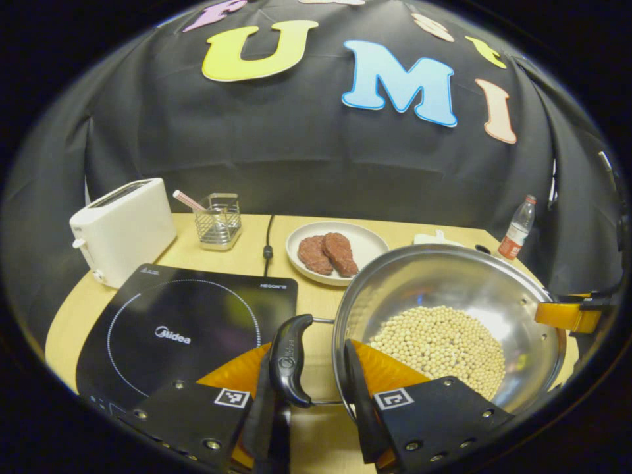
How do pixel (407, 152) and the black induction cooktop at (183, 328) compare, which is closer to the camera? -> The black induction cooktop at (183, 328) is nearer the lens.
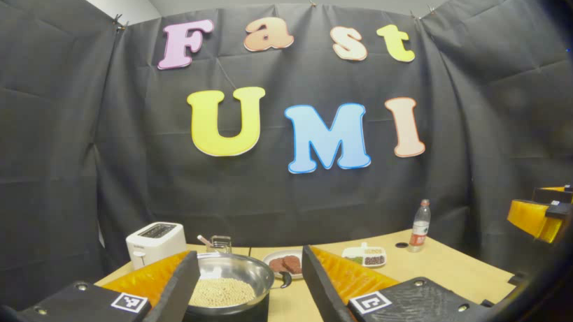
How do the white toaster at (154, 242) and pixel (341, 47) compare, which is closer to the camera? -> The white toaster at (154, 242) is nearer the lens.
